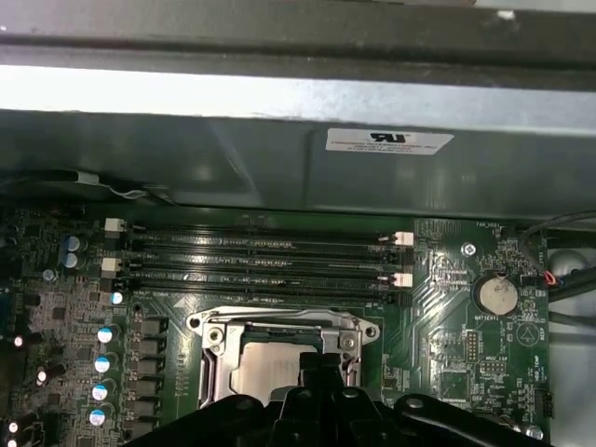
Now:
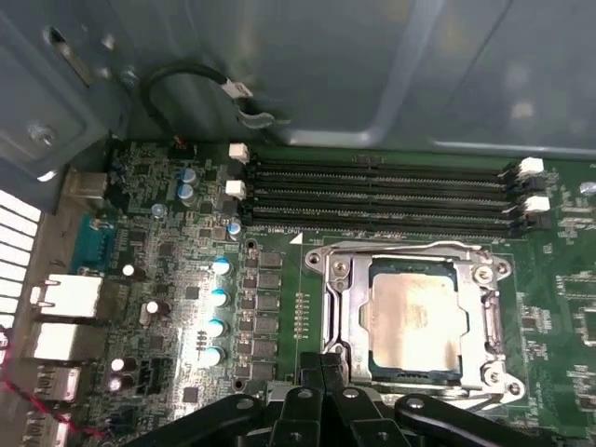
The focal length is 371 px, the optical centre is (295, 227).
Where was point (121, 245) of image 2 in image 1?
[17, 309]
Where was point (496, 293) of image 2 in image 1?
[359, 360]
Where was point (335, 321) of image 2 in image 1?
[210, 383]
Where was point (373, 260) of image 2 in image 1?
[247, 327]
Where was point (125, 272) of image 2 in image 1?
[16, 343]
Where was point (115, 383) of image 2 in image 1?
[12, 442]
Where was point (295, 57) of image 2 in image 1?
[132, 167]
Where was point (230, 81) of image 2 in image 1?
[86, 174]
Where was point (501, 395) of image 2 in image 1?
out of view
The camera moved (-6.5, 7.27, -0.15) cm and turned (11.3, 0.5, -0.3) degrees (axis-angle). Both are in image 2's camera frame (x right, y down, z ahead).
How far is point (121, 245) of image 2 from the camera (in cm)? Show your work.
Match in image 1: (17, 309)
Lens distortion: small
With the camera's turn undone = (17, 309) rotated by (-11.3, -0.5, 0.3) degrees = (-8, 390)
Disparity in y = 390 - 245 = 145 px
Pixels from centre = 390 - 227 = 163 px
Depth = (focal length × move down - pixels from centre × move ahead) / disparity = (371 × 7.27 - 163 × (-0.15)) / 145 = (2697.17 - (-24.45)) / 145 = 2721.62 / 145 = 18.8 cm
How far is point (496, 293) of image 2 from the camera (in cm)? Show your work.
Match in image 1: (359, 360)
Lens distortion: small
With the camera's turn undone = (359, 360) rotated by (-11.3, -0.5, 0.3) degrees = (361, 450)
Disparity in y = 450 - 293 = 157 px
Pixels from centre = 450 - 227 = 223 px
Depth = (focal length × move down - pixels from centre × move ahead) / disparity = (371 × 7.27 - 223 × (-0.15)) / 157 = (2697.17 - (-33.45)) / 157 = 2730.62 / 157 = 17.4 cm
